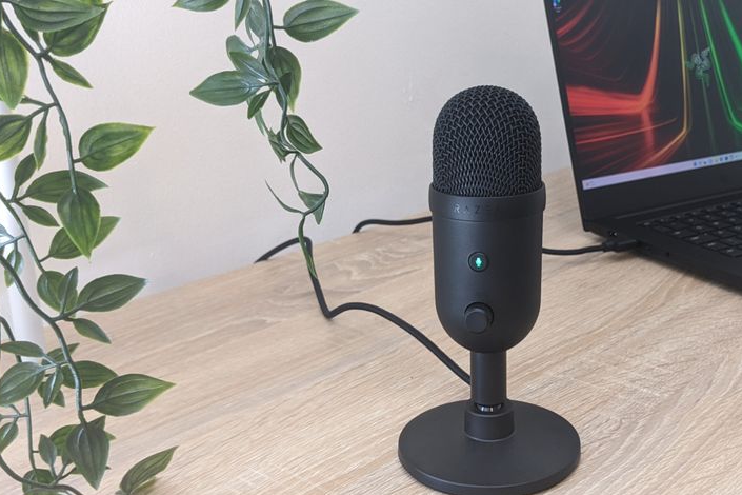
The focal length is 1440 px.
How far back from the lens is the circular weighted base near (489,459)? Round it.
78cm

dist the circular weighted base near (489,459) to the microphone near (485,302)? Round it.
9cm

